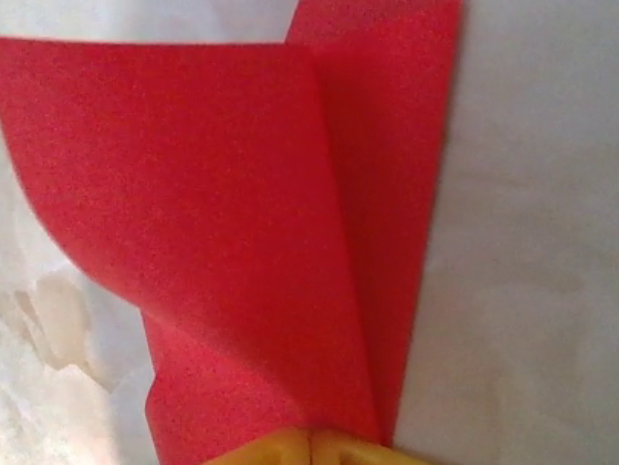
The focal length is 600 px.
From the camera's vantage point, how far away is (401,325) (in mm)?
77

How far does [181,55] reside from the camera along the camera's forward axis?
7.5 centimetres

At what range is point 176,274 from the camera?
8.8cm

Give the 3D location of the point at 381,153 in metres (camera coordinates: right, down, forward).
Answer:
(0.008, -0.009, 0.071)

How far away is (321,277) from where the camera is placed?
8.0cm

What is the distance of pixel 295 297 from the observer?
0.08 metres

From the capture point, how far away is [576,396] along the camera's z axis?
0.07 metres

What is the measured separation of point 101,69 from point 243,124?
0.02 metres

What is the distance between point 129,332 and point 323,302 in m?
0.06

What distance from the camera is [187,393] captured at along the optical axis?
11.2cm

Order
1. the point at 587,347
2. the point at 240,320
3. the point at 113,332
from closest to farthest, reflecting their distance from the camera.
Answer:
the point at 587,347 → the point at 240,320 → the point at 113,332

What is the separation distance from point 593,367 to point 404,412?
2.7 centimetres

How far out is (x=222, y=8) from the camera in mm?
86

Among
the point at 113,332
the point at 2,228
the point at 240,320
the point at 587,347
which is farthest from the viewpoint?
the point at 2,228

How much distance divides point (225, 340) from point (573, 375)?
49 mm

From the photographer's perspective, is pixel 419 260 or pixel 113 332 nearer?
pixel 419 260

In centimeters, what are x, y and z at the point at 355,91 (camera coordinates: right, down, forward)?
(0.5, -1.7, 7.2)

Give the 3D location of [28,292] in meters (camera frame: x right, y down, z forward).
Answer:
(-0.074, 0.016, 0.157)

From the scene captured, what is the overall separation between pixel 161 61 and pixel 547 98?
46mm

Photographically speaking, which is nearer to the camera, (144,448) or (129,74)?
(129,74)

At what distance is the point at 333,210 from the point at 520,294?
0.96 inches

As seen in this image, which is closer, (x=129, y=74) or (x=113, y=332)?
(x=129, y=74)

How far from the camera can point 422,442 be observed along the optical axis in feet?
0.26
